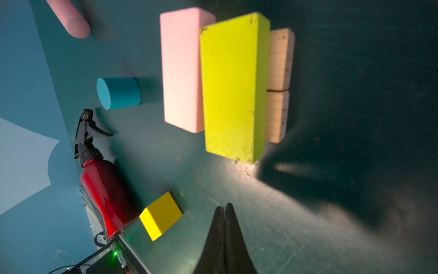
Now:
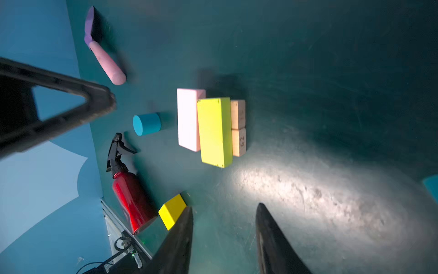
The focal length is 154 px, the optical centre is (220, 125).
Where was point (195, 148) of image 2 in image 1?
[194, 128]
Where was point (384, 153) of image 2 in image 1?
out of view
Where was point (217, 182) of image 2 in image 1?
[225, 180]
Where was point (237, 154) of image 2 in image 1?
[275, 139]
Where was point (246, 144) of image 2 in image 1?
[287, 121]
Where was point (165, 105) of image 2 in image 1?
[146, 67]
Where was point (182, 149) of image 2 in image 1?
[172, 129]
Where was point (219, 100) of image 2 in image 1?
[253, 18]
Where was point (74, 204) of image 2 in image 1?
[45, 193]
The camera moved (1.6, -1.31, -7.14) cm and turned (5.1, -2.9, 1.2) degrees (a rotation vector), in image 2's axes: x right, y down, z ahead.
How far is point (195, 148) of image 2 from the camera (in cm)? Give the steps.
In image 1: (194, 128)
Lens distortion: small
With the camera's turn undone = (194, 128) rotated by (-5.1, 2.9, -1.2) degrees = (202, 142)
Disparity in x = 202 - 195 = 7 px, too small to triangulate
Depth ≈ 16.1 cm
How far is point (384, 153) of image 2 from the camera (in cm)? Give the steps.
In image 1: out of view, so can't triangulate
Depth ≈ 9.7 cm
